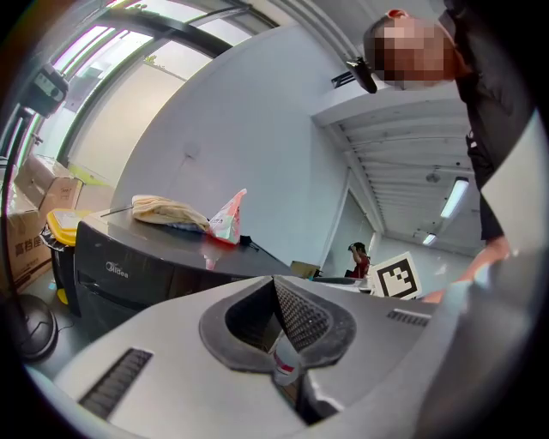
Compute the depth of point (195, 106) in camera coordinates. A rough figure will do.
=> 707 millimeters
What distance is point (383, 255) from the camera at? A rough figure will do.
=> 4090 millimeters
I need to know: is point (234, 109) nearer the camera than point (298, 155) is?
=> Yes
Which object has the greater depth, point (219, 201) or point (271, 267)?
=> Point (219, 201)
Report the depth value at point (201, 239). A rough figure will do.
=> 378 millimeters
